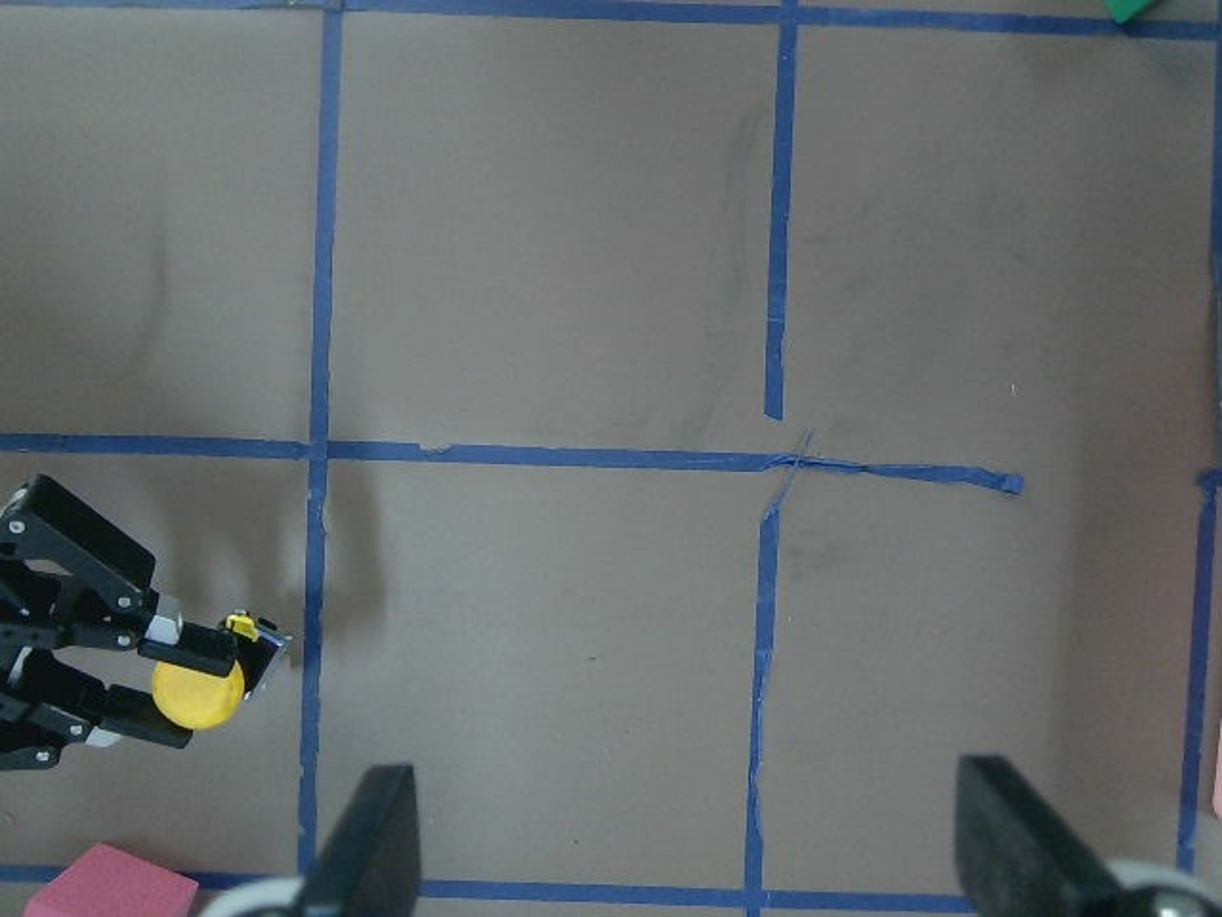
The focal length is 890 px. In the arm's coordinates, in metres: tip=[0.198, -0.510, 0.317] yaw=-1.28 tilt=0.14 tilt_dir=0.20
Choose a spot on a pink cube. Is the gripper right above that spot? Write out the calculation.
Pink cube: pixel (107, 883)
Spot straight below the gripper: (637, 589)
Gap right in the image: about -0.277 m
Gap up in the image: about -0.142 m
Image right, in the arm's axes = (cos(yaw), sin(yaw)) = (cos(-1.28), sin(-1.28)) = (0.287, -0.958)
Image up, in the arm's axes = (-sin(yaw), cos(yaw)) = (0.958, 0.287)
Move = gap right * image right + gap up * image up = -0.277 * (0.287, -0.958) + (-0.142) * (0.958, 0.287) = (-0.216, 0.225) m
Target = tip + move = (0.198, -0.510) + (-0.216, 0.225) = (-0.018, -0.285) m
Length of the move = sqrt((-0.216)^2 + 0.225^2) = 0.312 m
Lined up (within 0.02 m)? 0.312 >= 0.02, so no
